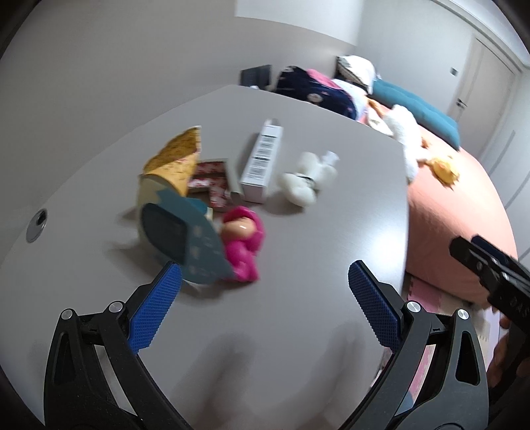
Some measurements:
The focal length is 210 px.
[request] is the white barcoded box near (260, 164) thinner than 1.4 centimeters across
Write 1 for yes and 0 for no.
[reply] 0
